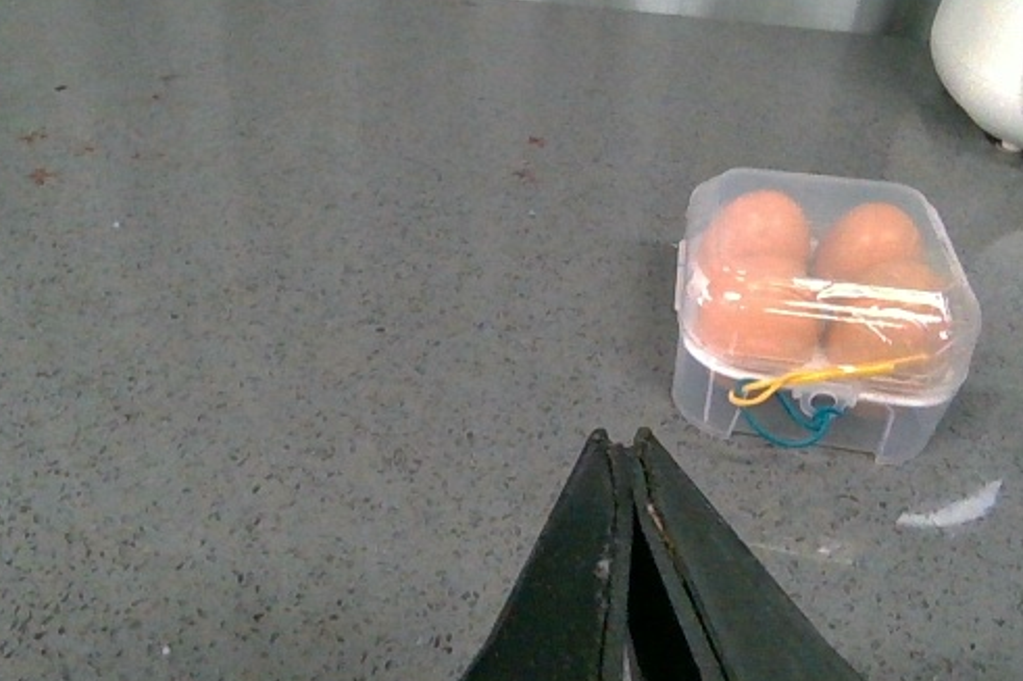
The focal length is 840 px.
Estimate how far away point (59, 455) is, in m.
0.279
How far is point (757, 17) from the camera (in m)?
0.721
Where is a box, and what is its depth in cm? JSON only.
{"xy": [824, 303], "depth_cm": 27.5}
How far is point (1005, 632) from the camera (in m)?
0.243
